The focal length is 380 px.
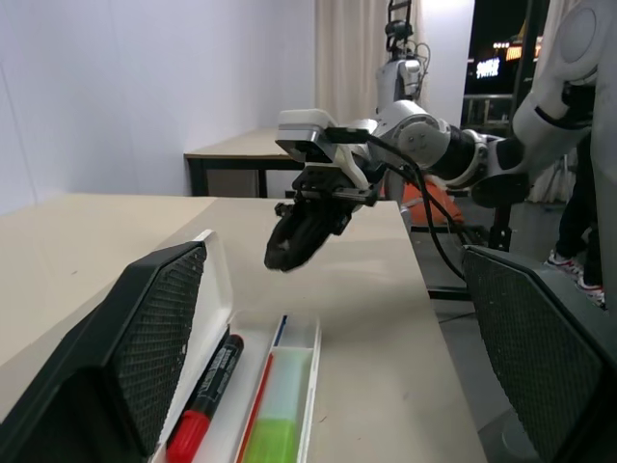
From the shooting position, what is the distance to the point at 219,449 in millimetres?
243

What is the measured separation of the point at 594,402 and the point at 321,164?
1.033 ft

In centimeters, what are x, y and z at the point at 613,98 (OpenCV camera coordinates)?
(23.1, -10.2, 28.3)

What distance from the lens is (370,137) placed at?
32.8 centimetres

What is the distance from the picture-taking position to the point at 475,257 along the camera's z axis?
9.7 centimetres

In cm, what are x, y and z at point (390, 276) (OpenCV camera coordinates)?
(10.6, 5.5, 48.6)

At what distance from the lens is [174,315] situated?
8.2cm

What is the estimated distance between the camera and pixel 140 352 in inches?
2.58

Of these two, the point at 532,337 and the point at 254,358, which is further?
the point at 254,358

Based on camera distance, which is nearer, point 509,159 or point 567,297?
point 567,297

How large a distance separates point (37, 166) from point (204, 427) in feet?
2.51

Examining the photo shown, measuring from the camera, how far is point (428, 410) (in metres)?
0.28

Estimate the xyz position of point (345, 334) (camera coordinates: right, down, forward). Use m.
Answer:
(0.036, 0.097, 0.365)

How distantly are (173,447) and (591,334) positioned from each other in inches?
9.69

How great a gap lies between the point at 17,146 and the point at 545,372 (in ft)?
3.04

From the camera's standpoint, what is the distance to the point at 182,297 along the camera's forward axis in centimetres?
8.6

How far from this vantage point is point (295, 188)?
369 mm

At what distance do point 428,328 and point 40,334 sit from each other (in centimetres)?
38.1

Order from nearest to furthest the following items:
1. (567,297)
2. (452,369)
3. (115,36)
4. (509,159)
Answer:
(567,297)
(452,369)
(509,159)
(115,36)

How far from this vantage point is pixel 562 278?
0.239ft

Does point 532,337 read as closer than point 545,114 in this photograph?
Yes

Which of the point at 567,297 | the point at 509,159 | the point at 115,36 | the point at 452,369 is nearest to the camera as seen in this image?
the point at 567,297
